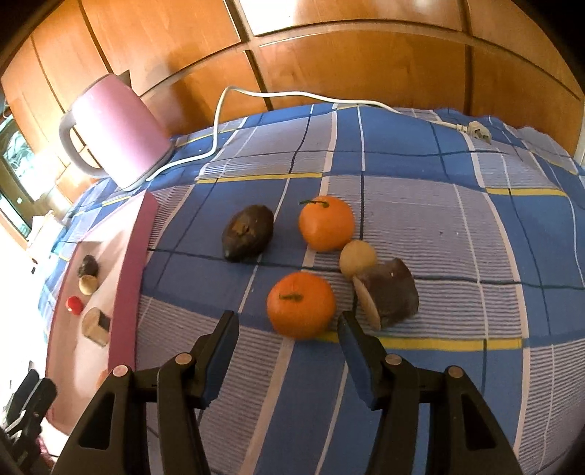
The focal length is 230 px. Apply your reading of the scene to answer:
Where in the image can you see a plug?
(475, 132)

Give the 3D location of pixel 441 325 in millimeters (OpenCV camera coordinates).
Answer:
(96, 44, 112)

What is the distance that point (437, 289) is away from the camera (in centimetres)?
12.6

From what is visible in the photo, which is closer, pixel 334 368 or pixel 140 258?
pixel 334 368

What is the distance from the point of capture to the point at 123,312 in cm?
15.0

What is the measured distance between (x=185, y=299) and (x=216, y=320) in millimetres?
38

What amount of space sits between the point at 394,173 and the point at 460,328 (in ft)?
0.518

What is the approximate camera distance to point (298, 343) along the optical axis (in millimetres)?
131

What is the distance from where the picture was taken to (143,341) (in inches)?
6.03

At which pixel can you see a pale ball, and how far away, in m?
[357,258], 0.135 m

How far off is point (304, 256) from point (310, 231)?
24 millimetres

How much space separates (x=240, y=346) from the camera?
138 millimetres

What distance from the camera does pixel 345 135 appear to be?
255mm

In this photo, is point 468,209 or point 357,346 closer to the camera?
point 357,346

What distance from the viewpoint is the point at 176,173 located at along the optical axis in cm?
31.1

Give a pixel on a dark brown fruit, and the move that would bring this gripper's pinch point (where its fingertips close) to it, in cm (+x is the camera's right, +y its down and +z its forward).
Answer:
[248,238], offset (-2.9, -4.9, 3.1)

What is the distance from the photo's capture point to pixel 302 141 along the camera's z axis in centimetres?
27.0

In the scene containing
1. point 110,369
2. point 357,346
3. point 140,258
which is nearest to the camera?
point 357,346

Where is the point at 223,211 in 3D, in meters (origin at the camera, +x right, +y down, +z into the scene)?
(-0.066, -0.045, 0.224)

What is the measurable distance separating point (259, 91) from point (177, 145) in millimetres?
206
